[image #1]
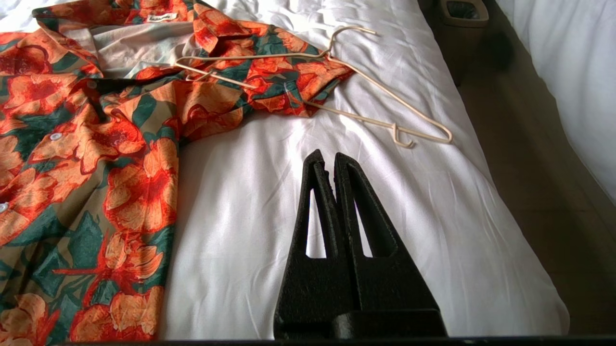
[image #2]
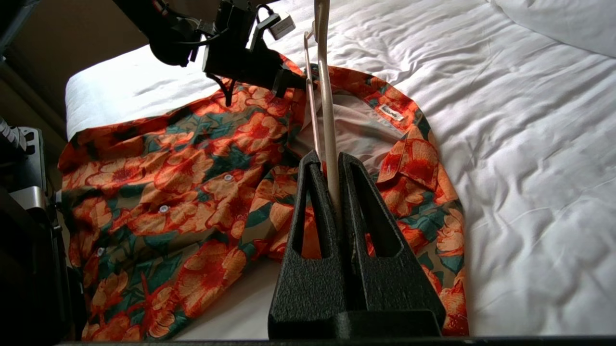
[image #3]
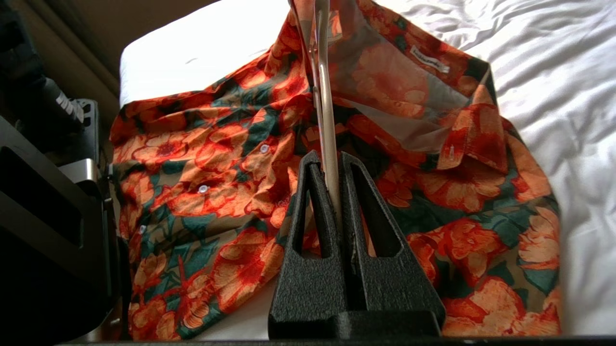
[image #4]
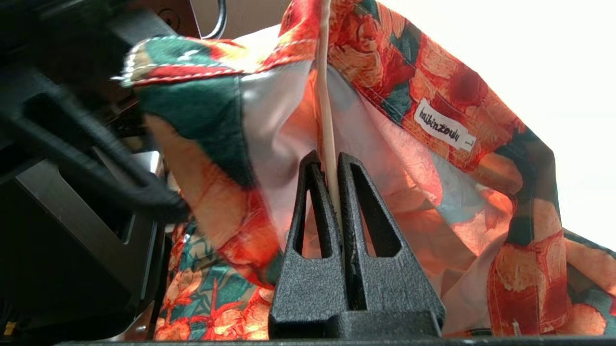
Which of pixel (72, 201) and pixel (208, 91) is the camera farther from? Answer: Pixel (72, 201) is farther.
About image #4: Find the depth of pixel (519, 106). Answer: Around 442 millimeters.
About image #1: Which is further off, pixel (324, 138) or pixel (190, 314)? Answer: That's pixel (324, 138).
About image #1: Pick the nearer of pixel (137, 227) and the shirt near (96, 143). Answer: The closer one is pixel (137, 227).
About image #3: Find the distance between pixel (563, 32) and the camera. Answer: Looks like 496 millimeters.
